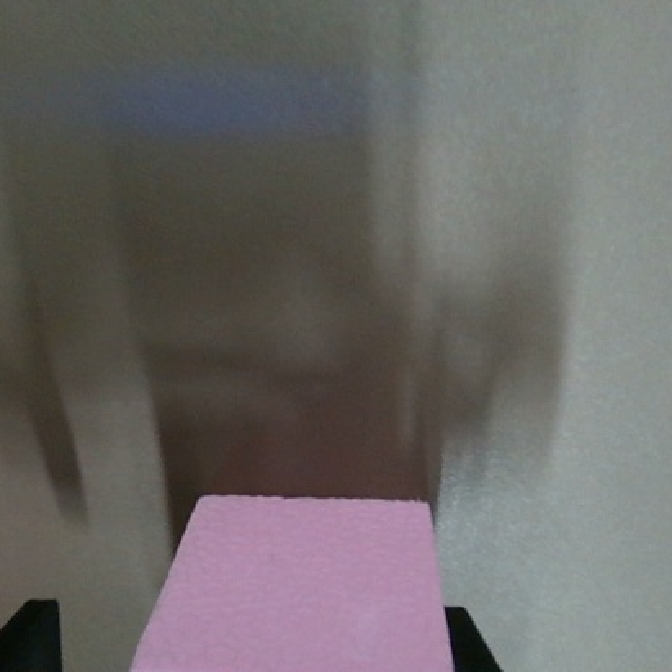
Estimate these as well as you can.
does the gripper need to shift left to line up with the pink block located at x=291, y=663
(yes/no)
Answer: no
